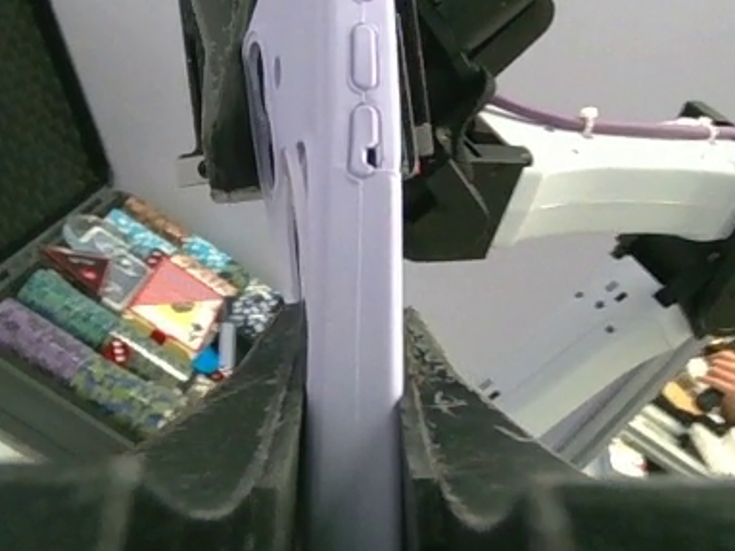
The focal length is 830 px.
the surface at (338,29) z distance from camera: 126 millimeters
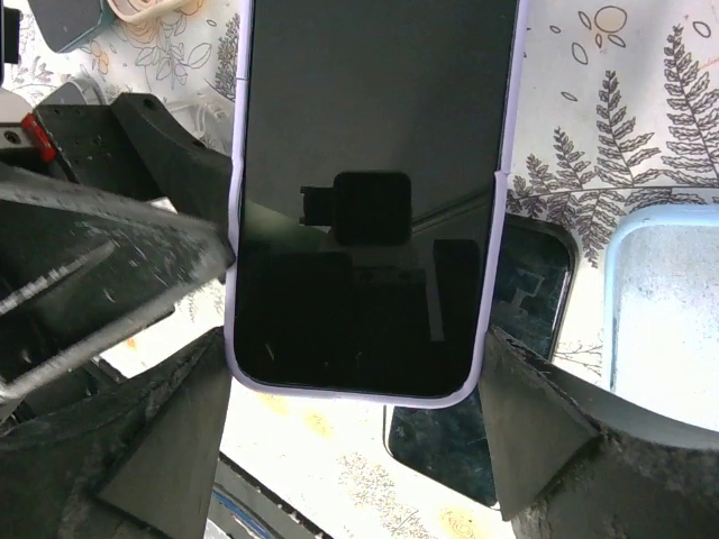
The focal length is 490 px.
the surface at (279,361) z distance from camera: 140 millimeters
